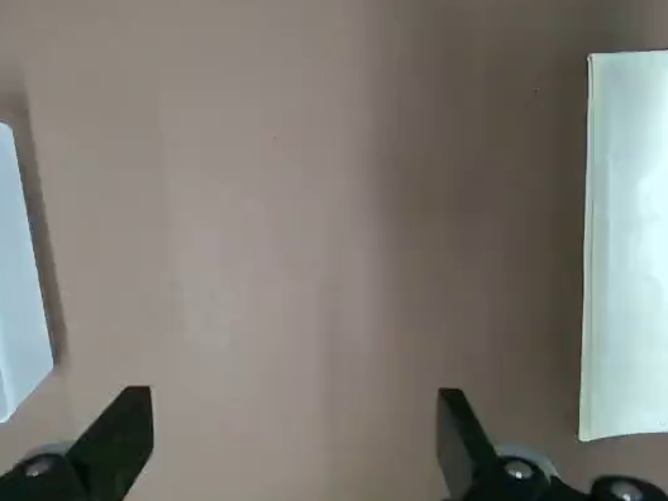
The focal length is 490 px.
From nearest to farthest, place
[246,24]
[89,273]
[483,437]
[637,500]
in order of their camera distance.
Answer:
[637,500]
[483,437]
[246,24]
[89,273]

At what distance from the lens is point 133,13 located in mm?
529

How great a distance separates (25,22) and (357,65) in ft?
1.222

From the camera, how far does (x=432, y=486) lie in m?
0.644

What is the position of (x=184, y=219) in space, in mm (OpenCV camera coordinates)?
(-176, -37, 572)

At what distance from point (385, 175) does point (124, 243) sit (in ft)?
1.043

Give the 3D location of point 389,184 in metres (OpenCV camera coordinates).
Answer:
(0.064, -0.077, 0.570)

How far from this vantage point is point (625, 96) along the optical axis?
553mm

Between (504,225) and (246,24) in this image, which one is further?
(504,225)

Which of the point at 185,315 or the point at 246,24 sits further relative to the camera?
the point at 185,315

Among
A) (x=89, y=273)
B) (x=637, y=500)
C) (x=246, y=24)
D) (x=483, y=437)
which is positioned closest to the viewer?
(x=637, y=500)

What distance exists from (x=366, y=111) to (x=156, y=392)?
428mm

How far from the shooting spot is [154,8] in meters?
0.528

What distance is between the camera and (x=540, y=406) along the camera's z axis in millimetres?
627

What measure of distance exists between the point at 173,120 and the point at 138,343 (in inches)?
10.74

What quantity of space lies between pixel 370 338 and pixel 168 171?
0.311m

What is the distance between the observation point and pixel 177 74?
542mm

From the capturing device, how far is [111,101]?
0.546m

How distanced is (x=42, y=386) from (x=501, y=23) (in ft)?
2.294

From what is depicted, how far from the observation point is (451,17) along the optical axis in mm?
538

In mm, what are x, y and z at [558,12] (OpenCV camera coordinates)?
(250, -265, 540)

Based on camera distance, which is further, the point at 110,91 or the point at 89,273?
the point at 89,273

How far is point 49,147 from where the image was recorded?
55.4 cm
